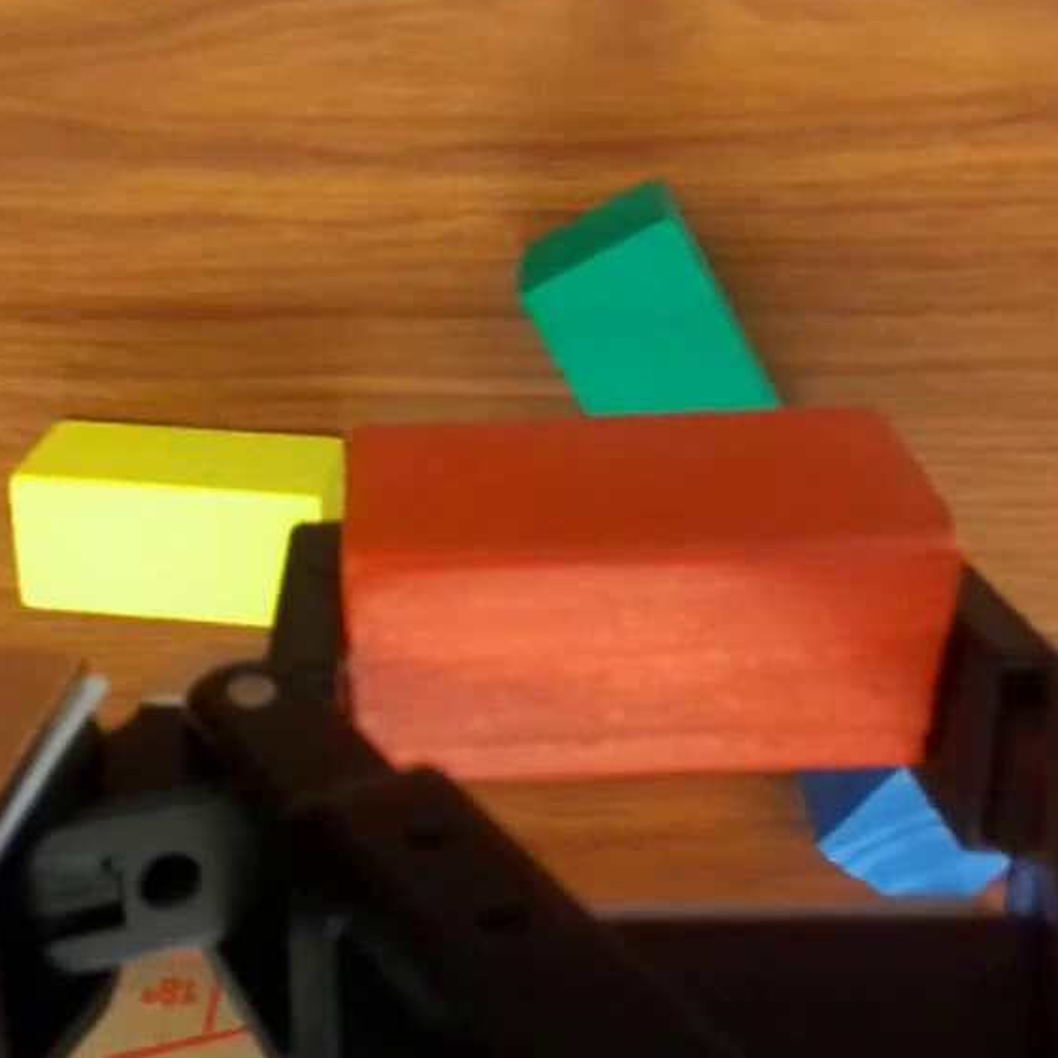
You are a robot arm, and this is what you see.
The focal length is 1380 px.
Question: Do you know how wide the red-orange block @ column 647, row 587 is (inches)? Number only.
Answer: 1.5

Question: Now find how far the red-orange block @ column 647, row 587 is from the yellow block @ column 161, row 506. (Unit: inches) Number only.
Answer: 5.4

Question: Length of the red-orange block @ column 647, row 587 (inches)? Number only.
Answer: 2.4

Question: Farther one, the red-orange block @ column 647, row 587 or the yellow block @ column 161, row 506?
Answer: yellow block

